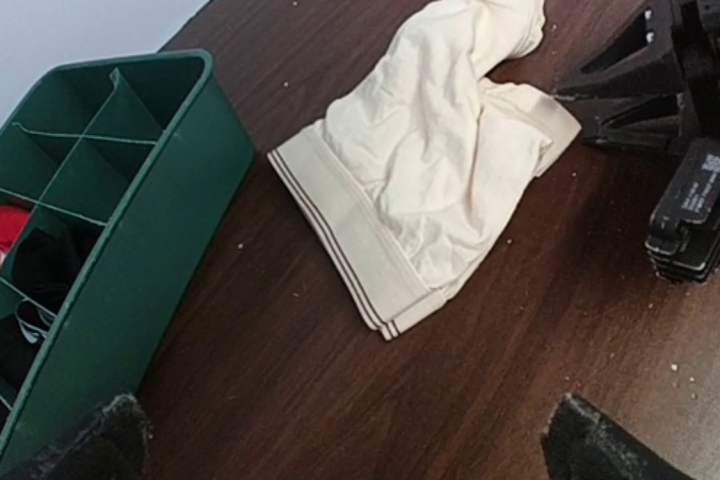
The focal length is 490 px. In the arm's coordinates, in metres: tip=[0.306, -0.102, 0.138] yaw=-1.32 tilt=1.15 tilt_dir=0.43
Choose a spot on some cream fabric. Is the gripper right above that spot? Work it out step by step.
Cream fabric: at (415, 170)
Going straight down, the gripper lands at: (449, 472)
Error right in the image ≈ 0.001 m
Error up in the image ≈ 0.153 m
Image right, in the arm's axes = (cos(yaw), sin(yaw)) = (cos(-1.32), sin(-1.32)) = (0.248, -0.969)
Image up, in the arm's axes = (-sin(yaw), cos(yaw)) = (0.969, 0.248)
Move = error right * image right + error up * image up = 0.001 * (0.248, -0.969) + 0.153 * (0.969, 0.248) = (0.149, 0.037) m
Goal = tip + move = (0.306, -0.102) + (0.149, 0.037) = (0.455, -0.065) m
Length of the move = sqrt(0.149^2 + 0.037^2) = 0.154 m
Lined up (within 0.02 m)? 0.154 >= 0.02, so no
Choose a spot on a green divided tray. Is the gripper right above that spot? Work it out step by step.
Green divided tray: at (130, 147)
Going straight down, the gripper lands at: (449, 472)
Error right in the image ≈ -0.176 m
Error up in the image ≈ 0.191 m
Image right, in the arm's axes = (cos(yaw), sin(yaw)) = (cos(-1.32), sin(-1.32)) = (0.248, -0.969)
Image up, in the arm's axes = (-sin(yaw), cos(yaw)) = (0.969, 0.248)
Move = error right * image right + error up * image up = -0.176 * (0.248, -0.969) + 0.191 * (0.969, 0.248) = (0.141, 0.218) m
Goal = tip + move = (0.306, -0.102) + (0.141, 0.218) = (0.447, 0.116) m
Length of the move = sqrt(0.141^2 + 0.218^2) = 0.260 m
Lined up (within 0.02 m)? 0.260 >= 0.02, so no
